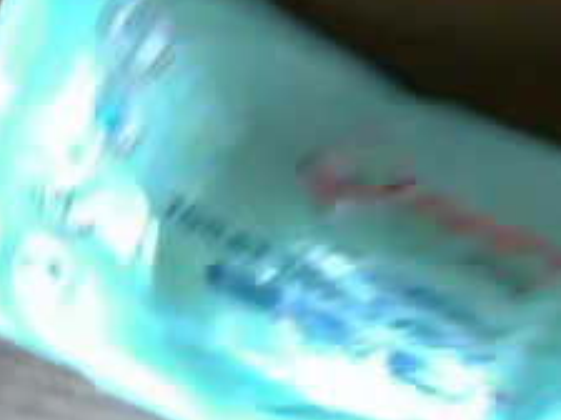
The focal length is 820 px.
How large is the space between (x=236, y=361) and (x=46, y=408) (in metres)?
0.05

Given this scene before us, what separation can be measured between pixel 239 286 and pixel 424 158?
0.125 ft

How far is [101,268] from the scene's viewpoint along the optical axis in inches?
5.64

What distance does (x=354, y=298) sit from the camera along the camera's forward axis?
13.1 centimetres

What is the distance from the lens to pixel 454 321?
129 mm

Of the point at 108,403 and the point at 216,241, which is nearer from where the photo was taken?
the point at 216,241

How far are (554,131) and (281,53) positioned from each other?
5.5 centimetres

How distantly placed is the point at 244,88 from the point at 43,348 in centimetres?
6.7

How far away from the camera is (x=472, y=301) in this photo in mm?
129

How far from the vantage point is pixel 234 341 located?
139mm

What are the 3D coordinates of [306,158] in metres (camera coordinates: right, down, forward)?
(0.004, -0.009, 0.137)

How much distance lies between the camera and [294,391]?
139 millimetres

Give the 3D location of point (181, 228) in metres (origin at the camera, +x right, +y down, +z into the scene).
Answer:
(-0.017, 0.003, 0.137)

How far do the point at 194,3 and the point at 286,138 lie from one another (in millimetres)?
32

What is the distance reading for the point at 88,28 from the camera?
146 millimetres

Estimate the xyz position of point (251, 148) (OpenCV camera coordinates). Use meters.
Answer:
(-0.005, -0.010, 0.137)

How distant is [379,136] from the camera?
0.14 m

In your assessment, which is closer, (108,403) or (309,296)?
(309,296)

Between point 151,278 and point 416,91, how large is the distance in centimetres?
6.3

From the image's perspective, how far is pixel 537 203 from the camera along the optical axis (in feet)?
0.44
